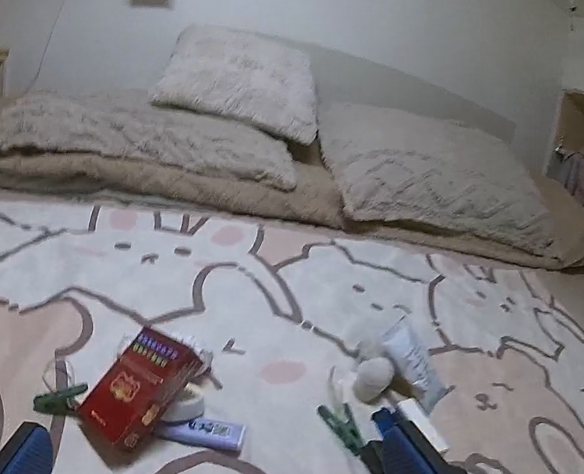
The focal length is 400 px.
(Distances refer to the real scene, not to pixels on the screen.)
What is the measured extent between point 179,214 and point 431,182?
0.555 metres

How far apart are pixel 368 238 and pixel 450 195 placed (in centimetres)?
25.7

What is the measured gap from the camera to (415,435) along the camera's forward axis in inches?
3.77

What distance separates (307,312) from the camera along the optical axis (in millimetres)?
459

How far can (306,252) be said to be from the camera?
626 mm

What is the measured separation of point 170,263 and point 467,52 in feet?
4.052

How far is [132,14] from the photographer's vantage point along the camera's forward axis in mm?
954

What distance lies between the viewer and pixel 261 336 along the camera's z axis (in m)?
0.395

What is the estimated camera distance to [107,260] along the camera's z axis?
474 millimetres

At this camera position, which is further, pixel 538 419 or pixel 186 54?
pixel 186 54

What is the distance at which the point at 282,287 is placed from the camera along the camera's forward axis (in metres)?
0.506

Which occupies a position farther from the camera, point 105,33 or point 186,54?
point 105,33

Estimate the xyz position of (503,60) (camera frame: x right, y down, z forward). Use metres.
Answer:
(0.791, -0.667, 1.194)

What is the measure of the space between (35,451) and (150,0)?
47.07 inches

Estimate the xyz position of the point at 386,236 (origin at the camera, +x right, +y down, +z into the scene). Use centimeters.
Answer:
(20.3, -0.6, 83.1)

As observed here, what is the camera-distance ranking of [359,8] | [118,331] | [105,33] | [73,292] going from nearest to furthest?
1. [118,331]
2. [73,292]
3. [105,33]
4. [359,8]

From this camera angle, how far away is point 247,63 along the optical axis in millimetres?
881

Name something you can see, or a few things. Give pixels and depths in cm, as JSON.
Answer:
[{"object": "white ball", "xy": [372, 377], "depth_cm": 34.5}, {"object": "red box", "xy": [141, 396], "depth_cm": 23.6}, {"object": "folded quilt", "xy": [115, 142], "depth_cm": 68.9}, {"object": "pale tube", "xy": [209, 433], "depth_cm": 25.6}, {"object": "green clip", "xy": [57, 399], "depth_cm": 24.3}, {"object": "plastic pouch", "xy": [411, 359], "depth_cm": 36.8}]
